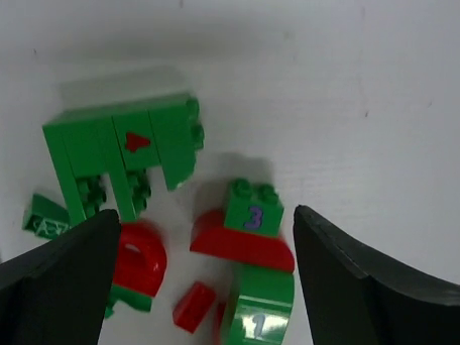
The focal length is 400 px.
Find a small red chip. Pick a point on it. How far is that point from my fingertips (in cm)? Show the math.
Where the fingertips would meet: at (205, 216), depth ≈ 14.9 cm
Small red chip: at (195, 307), depth ≈ 28.0 cm
Ahead = object depth − fingertip depth = 28.0 − 14.9 = 13.1 cm
Right of the fingertips ≈ -1.2 cm
Down from the fingertips ≈ 8.1 cm
Total distance = √(ahead² + right² + down²) = √(13.1² + (-1.2)² + 8.1²) = 15.4 cm
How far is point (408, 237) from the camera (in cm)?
27.3
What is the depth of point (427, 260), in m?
0.28
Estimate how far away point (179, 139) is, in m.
0.21
